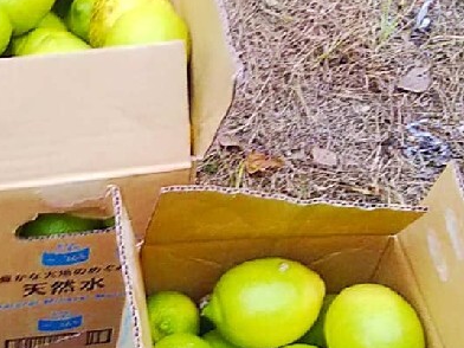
the spot at (373, 216) depth value (feet) ... 4.1
distance between the lemon at (265, 303) and the box flap at (64, 115) (feet) ... 0.7
the spot at (305, 295) camera distance (feet) ... 4.1
measured distance the spot at (305, 295) to the spot at (443, 303) (feet) ... 0.3
the lemon at (265, 303) z distance from camera (feet) ... 4.1
the spot at (373, 216) to the spot at (233, 283) dist (feet) ... 0.4
